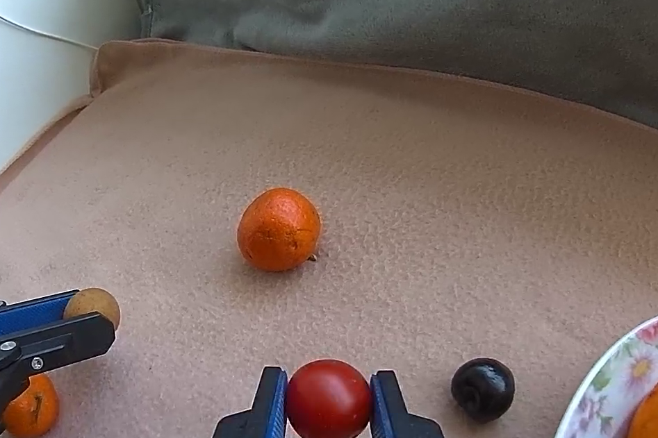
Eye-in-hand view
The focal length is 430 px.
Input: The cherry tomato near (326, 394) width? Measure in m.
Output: 0.023
